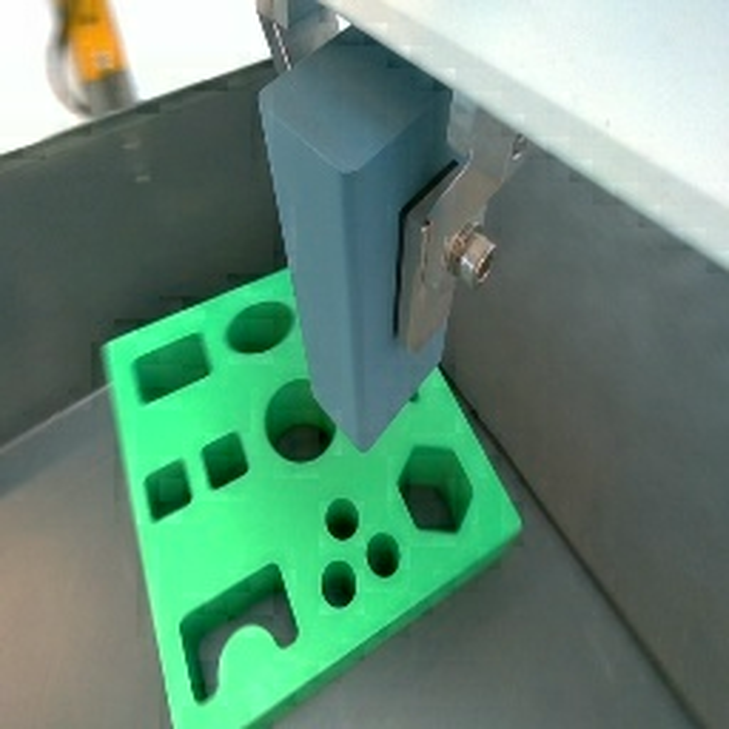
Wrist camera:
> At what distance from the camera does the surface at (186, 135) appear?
343 mm
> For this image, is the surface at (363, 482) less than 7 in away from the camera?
no
